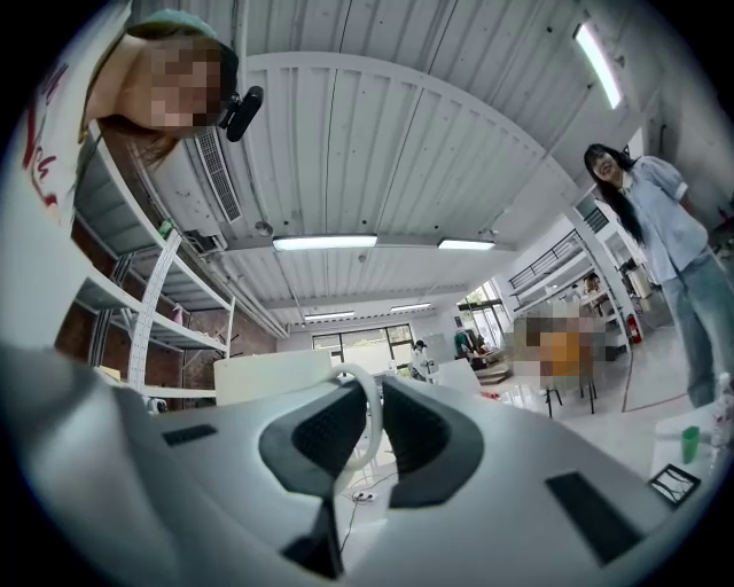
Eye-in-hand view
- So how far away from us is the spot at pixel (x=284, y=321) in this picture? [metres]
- 4.844 metres
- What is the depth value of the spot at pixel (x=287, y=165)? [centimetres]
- 138.7 centimetres
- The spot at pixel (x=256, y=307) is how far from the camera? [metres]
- 3.067 metres
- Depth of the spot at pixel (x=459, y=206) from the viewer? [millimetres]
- 2253 millimetres
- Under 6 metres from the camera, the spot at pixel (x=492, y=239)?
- Yes
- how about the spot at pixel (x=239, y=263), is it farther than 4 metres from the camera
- No
